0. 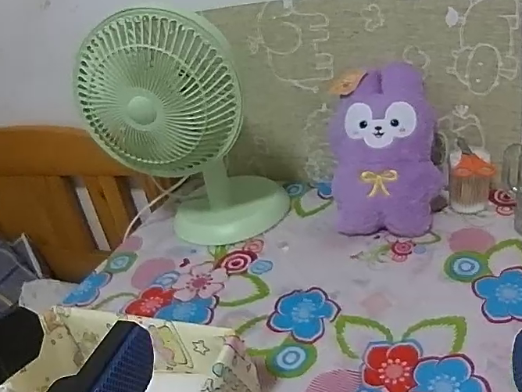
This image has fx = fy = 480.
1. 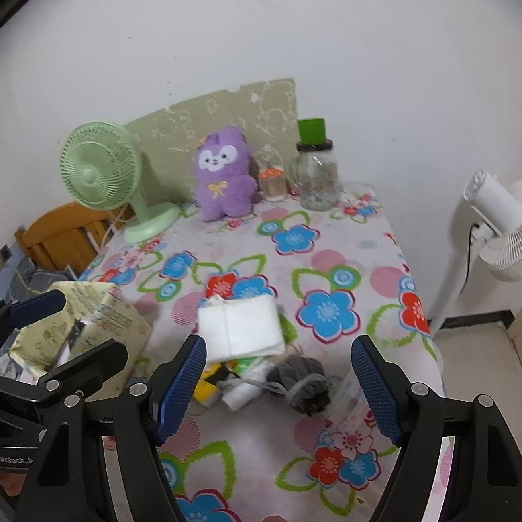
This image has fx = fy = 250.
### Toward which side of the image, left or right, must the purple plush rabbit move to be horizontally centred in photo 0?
left

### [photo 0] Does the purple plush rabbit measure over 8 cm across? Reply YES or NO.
YES

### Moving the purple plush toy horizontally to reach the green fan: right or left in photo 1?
left

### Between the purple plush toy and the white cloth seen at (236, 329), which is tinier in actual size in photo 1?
the white cloth

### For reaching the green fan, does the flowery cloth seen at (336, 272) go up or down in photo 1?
up

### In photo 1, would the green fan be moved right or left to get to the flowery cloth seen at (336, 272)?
right

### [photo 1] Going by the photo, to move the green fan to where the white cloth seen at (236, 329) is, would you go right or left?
right

